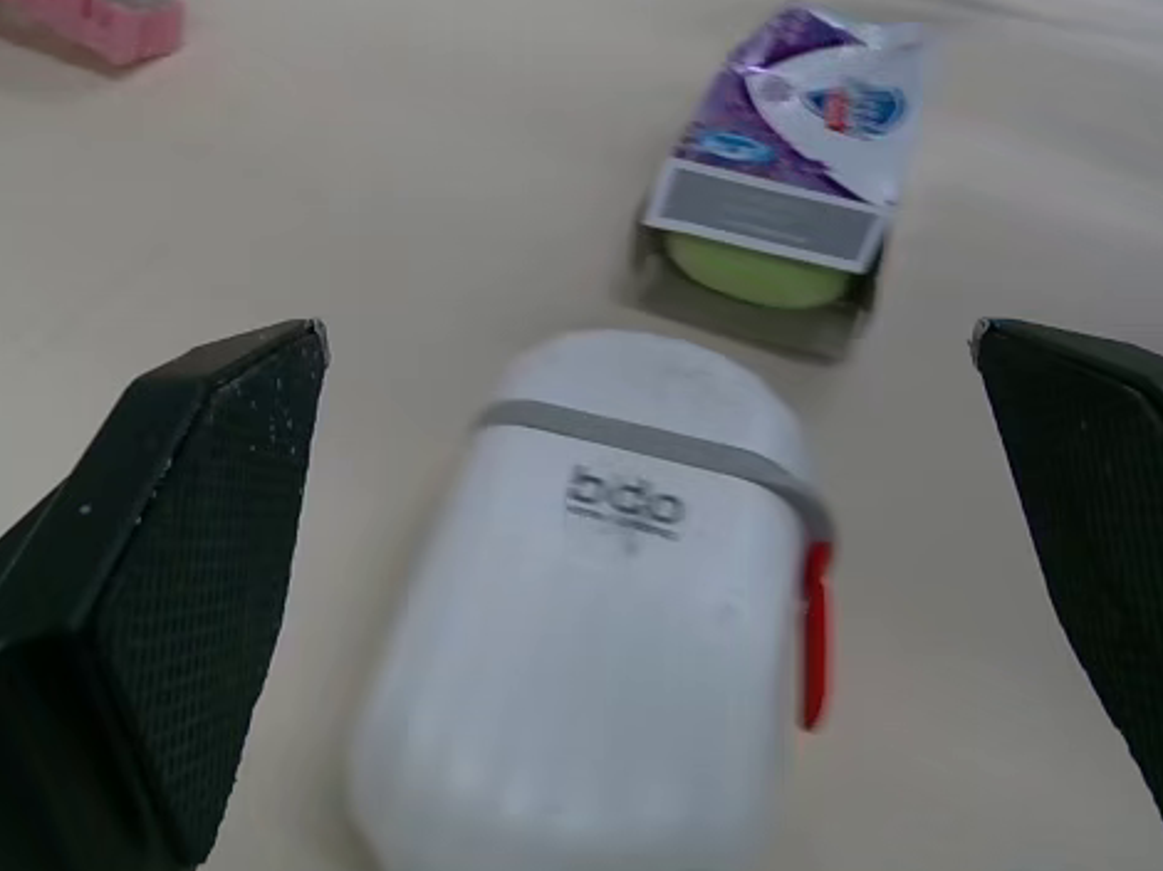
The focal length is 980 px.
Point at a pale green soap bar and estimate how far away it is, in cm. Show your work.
Pixel: (763, 266)
Endpoints: (669, 258), (843, 298)
Apparent size = √((843 − 669)² + (298 − 258)²) = 179 px
Physical size ≈ 4.6 cm
Distance from the camera = focal length × physical size / apparent size = 980 × 4.6 / 179 = 25.2 cm
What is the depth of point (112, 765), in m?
0.06
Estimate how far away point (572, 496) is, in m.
0.17
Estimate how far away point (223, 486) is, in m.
0.07
